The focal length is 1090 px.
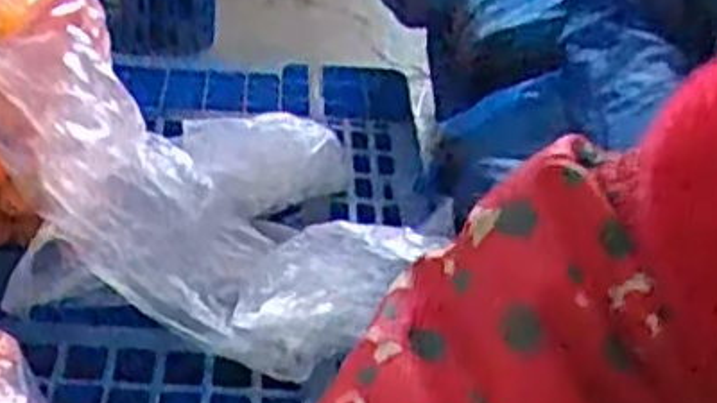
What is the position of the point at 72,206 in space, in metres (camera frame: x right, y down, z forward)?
(-0.238, 0.004, 0.893)

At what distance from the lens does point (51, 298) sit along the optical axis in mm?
938

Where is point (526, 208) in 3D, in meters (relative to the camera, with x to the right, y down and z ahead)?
(0.045, 0.002, 0.301)

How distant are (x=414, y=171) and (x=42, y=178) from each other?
0.36m

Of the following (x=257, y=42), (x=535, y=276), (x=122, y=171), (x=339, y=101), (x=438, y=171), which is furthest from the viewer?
(x=257, y=42)

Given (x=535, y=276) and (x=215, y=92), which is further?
(x=215, y=92)

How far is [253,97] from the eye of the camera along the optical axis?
1.14 m

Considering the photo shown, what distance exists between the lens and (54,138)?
86.6cm

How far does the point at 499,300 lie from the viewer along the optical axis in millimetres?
294

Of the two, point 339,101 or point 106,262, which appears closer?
point 106,262

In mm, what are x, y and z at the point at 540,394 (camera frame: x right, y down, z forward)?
(49, 52, 293)

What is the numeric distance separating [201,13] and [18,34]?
0.48 m

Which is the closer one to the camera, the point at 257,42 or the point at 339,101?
the point at 339,101

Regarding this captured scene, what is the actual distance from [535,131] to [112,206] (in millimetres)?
357

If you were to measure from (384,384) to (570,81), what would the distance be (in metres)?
0.57

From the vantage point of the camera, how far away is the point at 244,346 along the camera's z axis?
36.57 inches

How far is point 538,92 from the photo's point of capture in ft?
2.84

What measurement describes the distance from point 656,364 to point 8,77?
647 millimetres

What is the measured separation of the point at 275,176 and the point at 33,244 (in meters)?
0.24

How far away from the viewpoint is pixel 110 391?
884mm

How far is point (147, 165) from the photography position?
0.92 metres

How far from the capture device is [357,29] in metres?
1.40

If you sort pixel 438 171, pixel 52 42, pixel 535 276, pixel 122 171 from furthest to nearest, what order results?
pixel 438 171 > pixel 122 171 > pixel 52 42 > pixel 535 276
